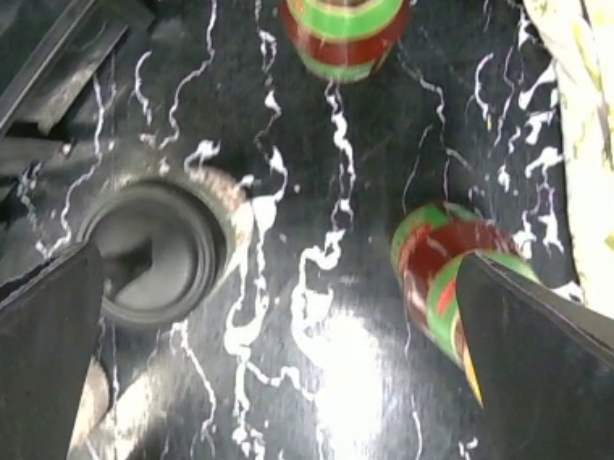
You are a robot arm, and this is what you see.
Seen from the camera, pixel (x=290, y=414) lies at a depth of 379 millimetres.
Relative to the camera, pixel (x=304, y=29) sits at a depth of 224 millimetres.
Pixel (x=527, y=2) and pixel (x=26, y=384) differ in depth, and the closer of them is pixel (x=26, y=384).
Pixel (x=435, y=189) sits 355 millimetres from the camera.
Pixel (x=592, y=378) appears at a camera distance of 87 millimetres.
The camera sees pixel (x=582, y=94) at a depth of 324 millimetres.
